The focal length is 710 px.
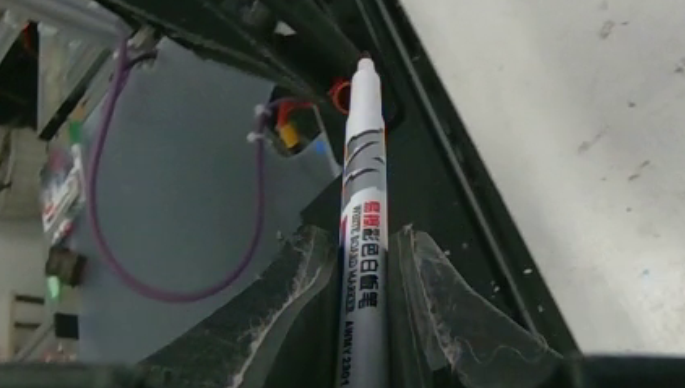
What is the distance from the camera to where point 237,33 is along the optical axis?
0.812 feet

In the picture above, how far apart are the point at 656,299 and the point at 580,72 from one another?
140mm

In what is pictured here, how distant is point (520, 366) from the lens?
7.4 cm

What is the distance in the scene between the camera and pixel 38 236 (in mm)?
2886

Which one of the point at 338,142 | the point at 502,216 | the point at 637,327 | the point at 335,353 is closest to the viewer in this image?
the point at 335,353

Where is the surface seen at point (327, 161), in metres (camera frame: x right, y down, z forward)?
(-0.012, -0.026, 0.561)

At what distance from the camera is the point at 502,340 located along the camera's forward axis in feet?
0.273

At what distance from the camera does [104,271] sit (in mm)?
808

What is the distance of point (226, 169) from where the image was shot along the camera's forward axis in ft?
2.200

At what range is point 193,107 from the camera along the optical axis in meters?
0.750

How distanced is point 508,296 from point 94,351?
52.5 centimetres

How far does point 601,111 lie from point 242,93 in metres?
0.384

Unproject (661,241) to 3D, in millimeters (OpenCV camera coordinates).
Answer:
(161, 24, 349)

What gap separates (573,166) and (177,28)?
247 mm

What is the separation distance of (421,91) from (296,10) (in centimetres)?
26.5

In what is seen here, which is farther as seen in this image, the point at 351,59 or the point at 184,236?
the point at 184,236

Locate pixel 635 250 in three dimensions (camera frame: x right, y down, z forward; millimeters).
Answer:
(152, 29, 359)

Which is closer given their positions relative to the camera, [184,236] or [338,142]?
[338,142]

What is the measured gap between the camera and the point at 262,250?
23.54 inches

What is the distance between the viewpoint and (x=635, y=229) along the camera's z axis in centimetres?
36.1

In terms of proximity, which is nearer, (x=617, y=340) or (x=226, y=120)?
(x=617, y=340)

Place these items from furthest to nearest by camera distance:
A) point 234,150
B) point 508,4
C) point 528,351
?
point 234,150
point 508,4
point 528,351

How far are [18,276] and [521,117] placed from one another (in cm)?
267.9
